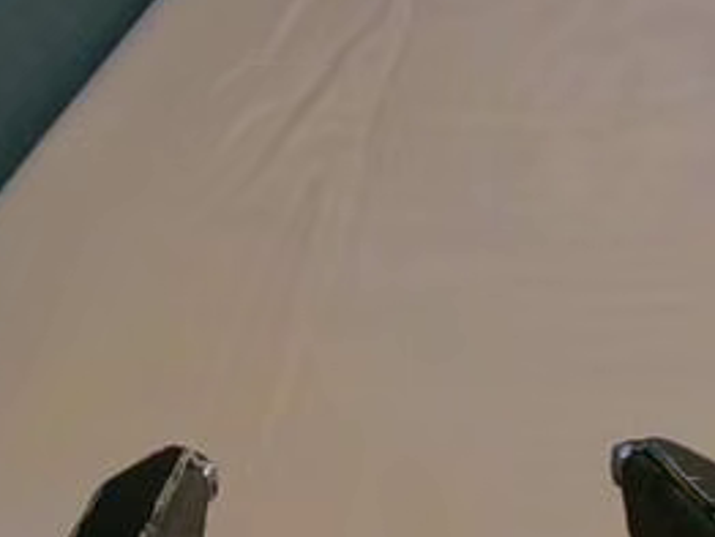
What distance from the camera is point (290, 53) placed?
53.3 centimetres

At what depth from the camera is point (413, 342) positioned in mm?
379

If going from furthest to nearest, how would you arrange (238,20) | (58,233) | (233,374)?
1. (238,20)
2. (58,233)
3. (233,374)

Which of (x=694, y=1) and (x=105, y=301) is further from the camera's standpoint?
(x=694, y=1)

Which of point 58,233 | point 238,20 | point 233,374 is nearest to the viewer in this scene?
point 233,374

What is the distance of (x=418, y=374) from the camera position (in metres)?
0.367

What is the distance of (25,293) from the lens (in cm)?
42.9

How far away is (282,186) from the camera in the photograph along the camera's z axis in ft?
1.495

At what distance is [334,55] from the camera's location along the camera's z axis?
1.723 ft

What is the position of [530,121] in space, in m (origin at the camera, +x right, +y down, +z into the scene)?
(0.070, -0.059, 0.462)

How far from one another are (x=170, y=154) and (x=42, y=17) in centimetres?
9.4

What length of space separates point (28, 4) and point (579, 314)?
287 mm

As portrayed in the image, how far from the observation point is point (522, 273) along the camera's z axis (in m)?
0.395

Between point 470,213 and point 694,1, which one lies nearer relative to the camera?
point 470,213

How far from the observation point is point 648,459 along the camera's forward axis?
0.341ft

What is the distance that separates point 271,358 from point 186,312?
4.3 centimetres

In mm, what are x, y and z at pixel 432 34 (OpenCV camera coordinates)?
(35, -107, 526)

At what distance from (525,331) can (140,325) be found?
139 mm

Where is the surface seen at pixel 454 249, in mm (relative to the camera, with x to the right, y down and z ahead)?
(35, -6, 411)

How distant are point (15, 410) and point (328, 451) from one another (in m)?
0.115

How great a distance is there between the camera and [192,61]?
1.775ft

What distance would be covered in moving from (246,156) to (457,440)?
182 millimetres

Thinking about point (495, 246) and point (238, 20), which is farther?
point (238, 20)
